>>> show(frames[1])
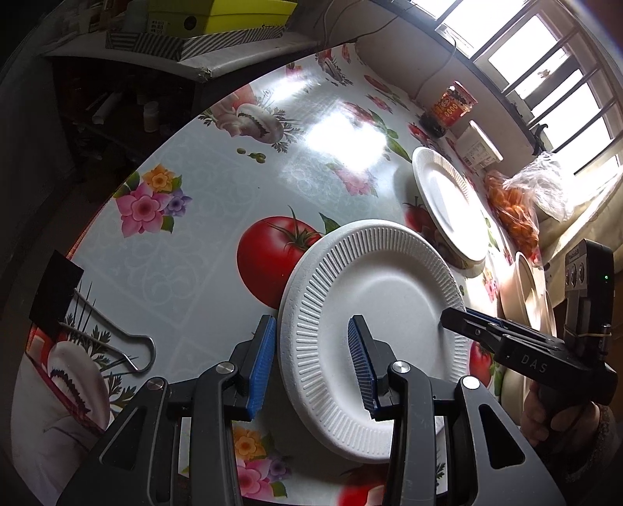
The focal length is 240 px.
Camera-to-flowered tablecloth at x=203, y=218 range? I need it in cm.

Around 14.3 cm.

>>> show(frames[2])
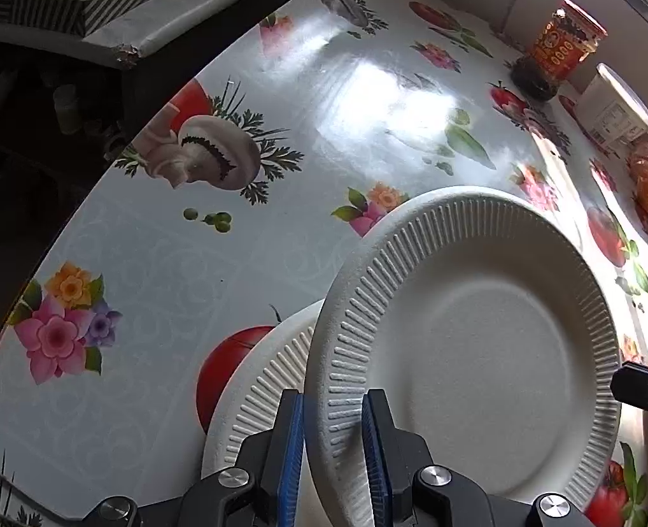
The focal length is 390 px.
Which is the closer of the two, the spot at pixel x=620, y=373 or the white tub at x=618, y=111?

Pretty sure it's the spot at pixel x=620, y=373.

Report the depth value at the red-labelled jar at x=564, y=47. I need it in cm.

About 34.3 cm.

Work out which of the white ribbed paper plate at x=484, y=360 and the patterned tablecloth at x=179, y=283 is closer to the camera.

The white ribbed paper plate, I think.

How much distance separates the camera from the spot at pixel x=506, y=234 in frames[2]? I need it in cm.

It's about 16.5 cm away.

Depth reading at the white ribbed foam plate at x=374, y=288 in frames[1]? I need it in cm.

I'd estimate 16.7 cm.

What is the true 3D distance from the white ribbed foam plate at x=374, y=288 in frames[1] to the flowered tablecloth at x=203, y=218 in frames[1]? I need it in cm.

It comes to 12.7 cm.

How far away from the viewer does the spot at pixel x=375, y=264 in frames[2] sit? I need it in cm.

That's 13.5 cm.

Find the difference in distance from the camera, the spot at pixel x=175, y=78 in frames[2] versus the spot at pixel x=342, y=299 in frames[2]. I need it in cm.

23.4 cm farther.

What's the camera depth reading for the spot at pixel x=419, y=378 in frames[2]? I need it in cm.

Estimated at 14.0 cm.

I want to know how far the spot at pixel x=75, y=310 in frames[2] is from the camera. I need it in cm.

About 15.4 cm.

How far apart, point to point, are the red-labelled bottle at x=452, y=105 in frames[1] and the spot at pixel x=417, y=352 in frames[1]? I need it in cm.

Roughly 47.1 cm in a straight line.

